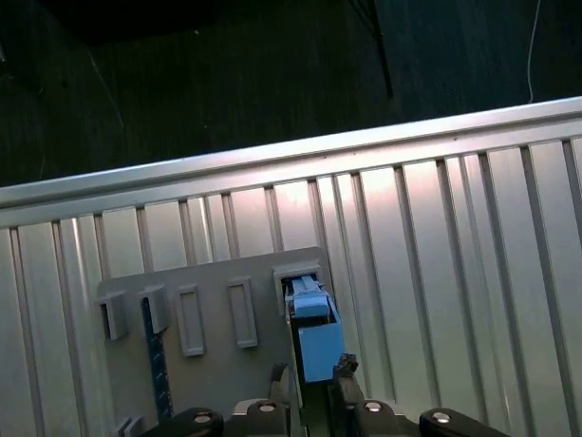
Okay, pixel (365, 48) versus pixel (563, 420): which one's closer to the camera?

Pixel (563, 420).

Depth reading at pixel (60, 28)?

117.4 cm.

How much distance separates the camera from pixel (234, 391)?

32.7 cm.

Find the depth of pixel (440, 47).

120.3 cm.

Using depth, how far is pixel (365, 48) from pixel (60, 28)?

96.6 cm.

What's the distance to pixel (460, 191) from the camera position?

34.3 cm.

